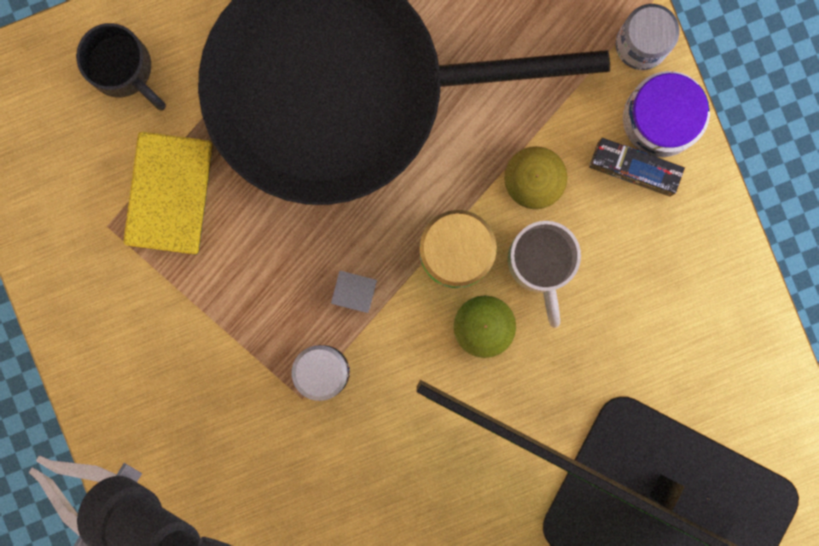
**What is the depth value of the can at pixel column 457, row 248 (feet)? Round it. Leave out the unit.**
10

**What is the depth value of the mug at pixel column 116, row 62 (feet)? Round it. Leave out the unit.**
10

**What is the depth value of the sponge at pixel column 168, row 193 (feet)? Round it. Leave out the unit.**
10

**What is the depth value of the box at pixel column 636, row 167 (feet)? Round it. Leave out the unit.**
10

